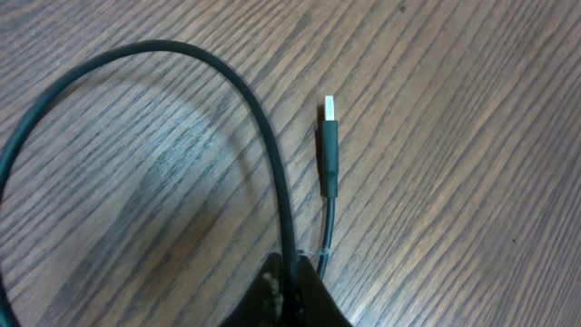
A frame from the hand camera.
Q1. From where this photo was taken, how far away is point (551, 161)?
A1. 193 mm

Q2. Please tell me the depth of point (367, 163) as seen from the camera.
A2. 158 mm

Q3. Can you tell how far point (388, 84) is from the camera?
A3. 167 mm

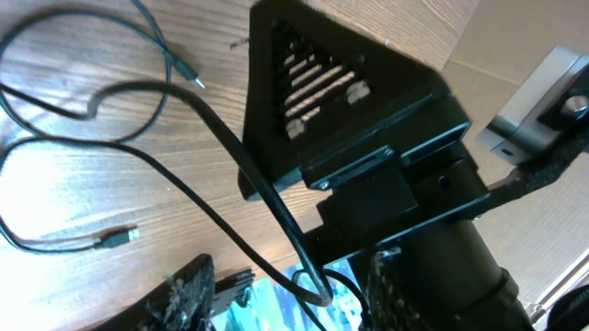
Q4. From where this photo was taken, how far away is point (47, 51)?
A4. 225 mm

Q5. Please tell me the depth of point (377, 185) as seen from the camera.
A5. 95 mm

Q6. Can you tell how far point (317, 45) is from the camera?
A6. 99 mm

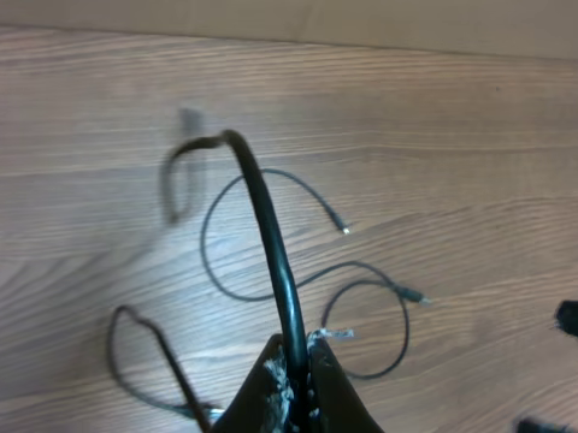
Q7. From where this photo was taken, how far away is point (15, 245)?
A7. 391 mm

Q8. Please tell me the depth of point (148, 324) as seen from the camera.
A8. 416 mm

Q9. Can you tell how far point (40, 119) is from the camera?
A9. 418 mm

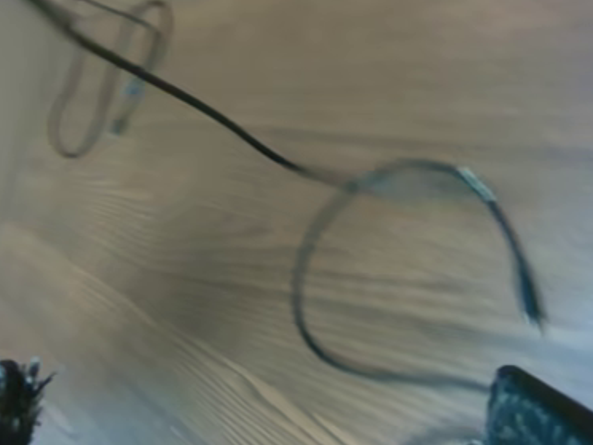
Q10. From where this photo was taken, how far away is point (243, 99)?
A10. 520 mm

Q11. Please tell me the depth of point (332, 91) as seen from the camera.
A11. 443 mm

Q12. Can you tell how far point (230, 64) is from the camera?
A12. 549 mm

